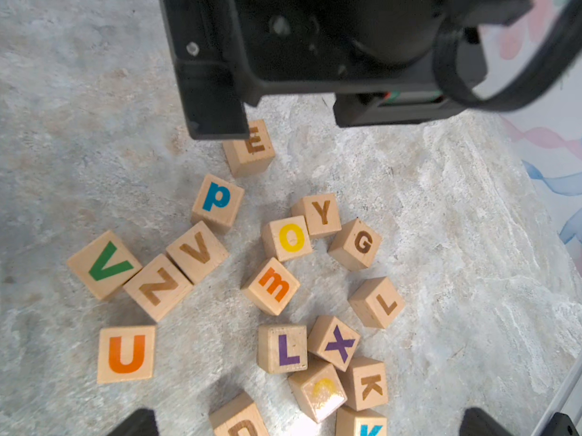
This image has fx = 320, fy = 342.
[request] I'd like the distance from the camera to the point at x=522, y=144.
1. 31.7 cm
2. 45.3 cm
[reply] 2
[request] distance camera the point at x=309, y=308
1. 6.1 cm
2. 12.8 cm
3. 56.1 cm
4. 26.7 cm
[reply] 4
[request] Is the point at x=272, y=316 at less than 34 cm from the camera?
1. Yes
2. No
[reply] 1
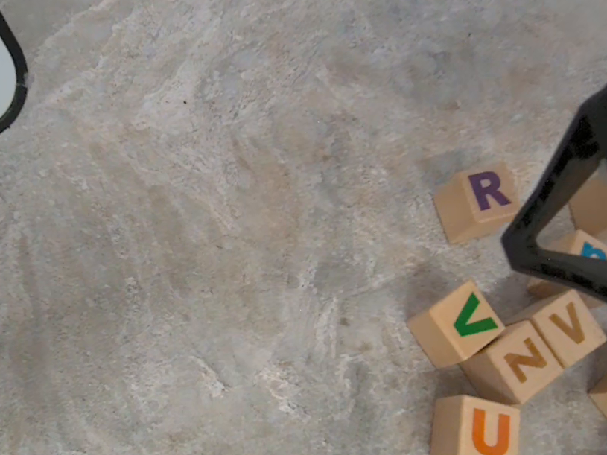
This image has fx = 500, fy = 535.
[request] I'd like the distance from the camera to the point at x=16, y=319.
1. 36.0 cm
2. 24.0 cm
3. 10.7 cm
4. 16.0 cm
[reply] 2
[request] distance camera the point at x=404, y=413
1. 27.1 cm
2. 14.2 cm
[reply] 1
[request] Is the point at x=263, y=135 at less than 14 cm from the camera?
1. Yes
2. No
[reply] 2
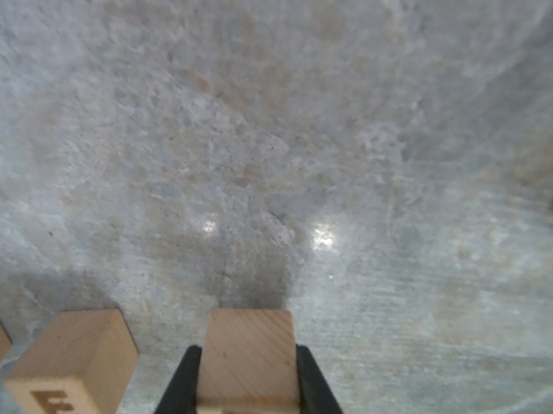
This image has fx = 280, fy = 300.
[request] I'd like the distance from the camera to the point at x=423, y=152.
1. 8.7 cm
2. 12.7 cm
3. 4.1 cm
4. 6.0 cm
[reply] 1
[request] distance camera the point at x=420, y=62
1. 15.2 cm
2. 7.6 cm
3. 60.3 cm
4. 30.3 cm
[reply] 2
[request] Is the point at x=428, y=281 at less than 5 cm from the camera?
1. Yes
2. No
[reply] 2
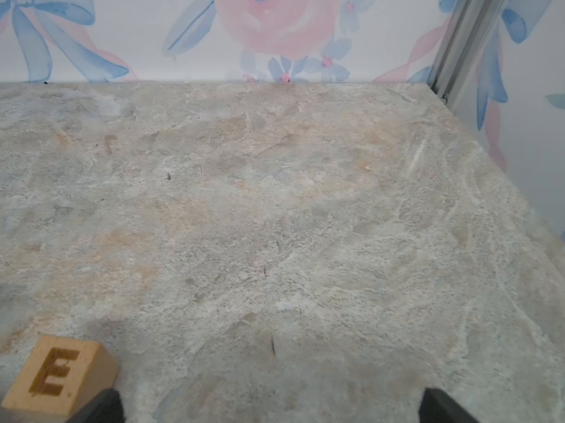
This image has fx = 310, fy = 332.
[request] I'd like the distance from the camera to the point at x=348, y=3.
1. 5.7 cm
2. 10.8 cm
3. 38.3 cm
4. 20.3 cm
[reply] 3
[request] distance camera the point at x=415, y=111
1. 13.1 cm
2. 26.2 cm
3. 18.5 cm
4. 37.1 cm
[reply] 4
[request] Is the point at x=94, y=183 at less than 10 cm from the camera?
1. No
2. Yes
[reply] 1
